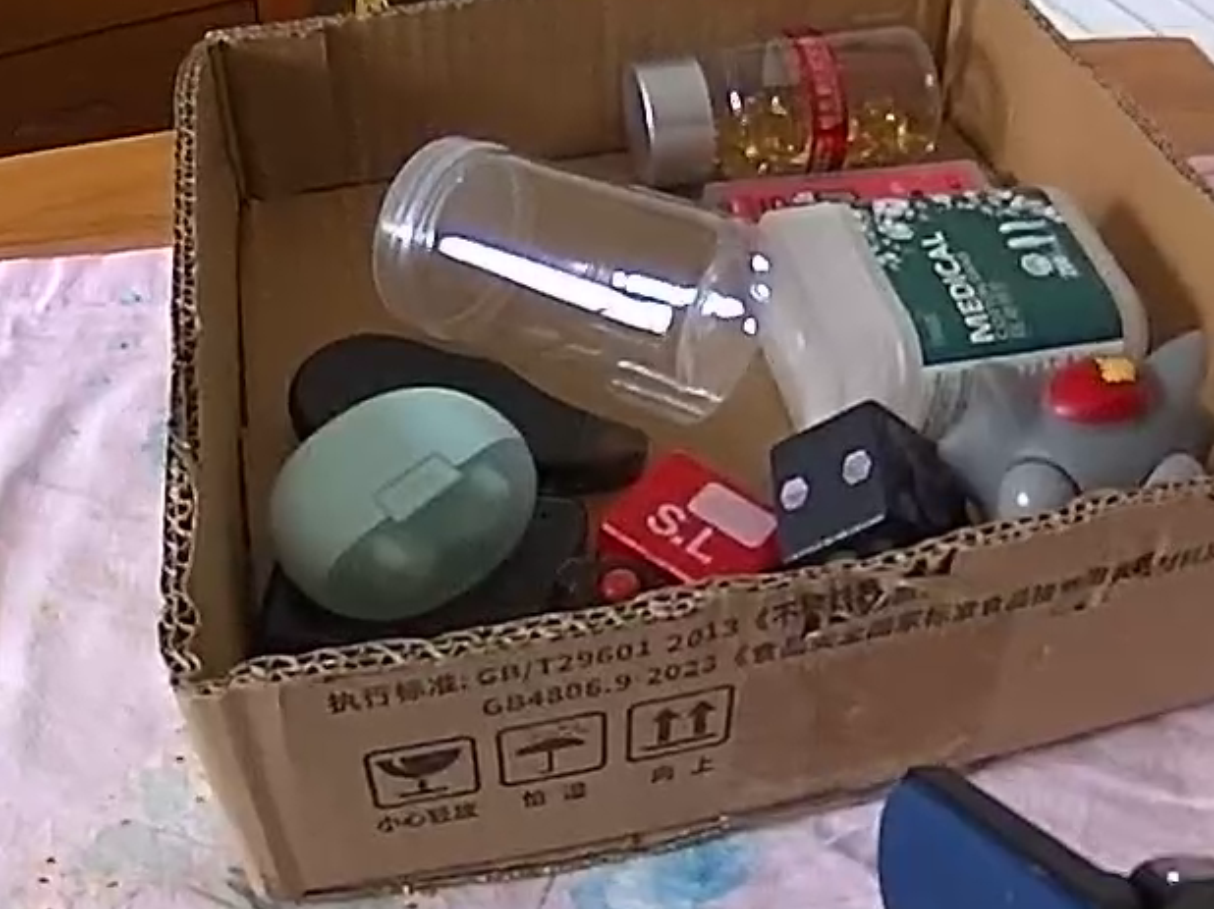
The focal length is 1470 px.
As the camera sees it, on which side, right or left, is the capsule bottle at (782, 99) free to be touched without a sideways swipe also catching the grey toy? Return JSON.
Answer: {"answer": "left"}
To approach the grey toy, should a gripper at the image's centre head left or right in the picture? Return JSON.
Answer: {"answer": "right"}
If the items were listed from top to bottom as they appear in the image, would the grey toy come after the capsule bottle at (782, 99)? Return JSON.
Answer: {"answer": "yes"}
